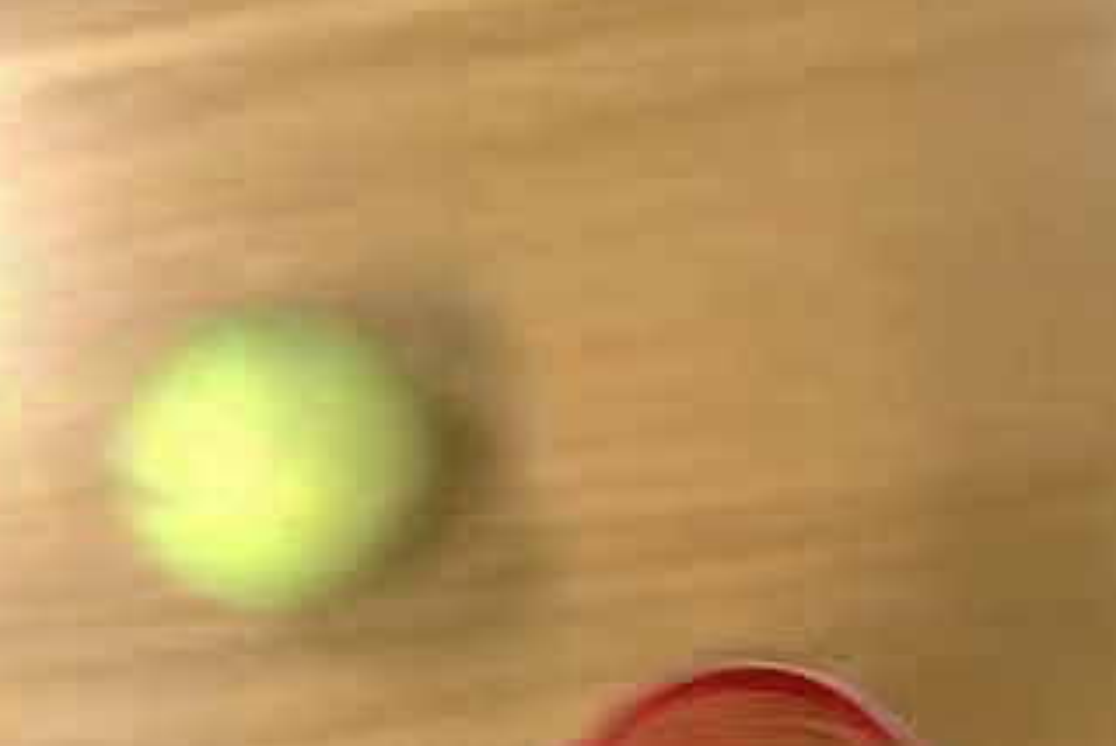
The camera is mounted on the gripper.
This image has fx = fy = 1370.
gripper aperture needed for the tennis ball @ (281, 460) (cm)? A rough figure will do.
Roughly 6 cm.
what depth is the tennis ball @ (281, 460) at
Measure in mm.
It's about 268 mm away.
